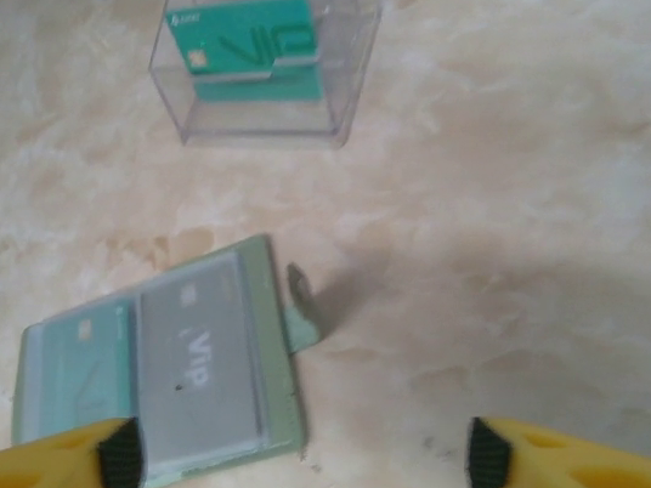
How wide does the teal credit card located at x=245, y=49 measure (meters)? Answer in JSON.

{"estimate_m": 0.053}

What's the distance to the teal credit card located at x=245, y=49 from the camera position (meters)? Answer in JSON.

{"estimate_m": 0.250}

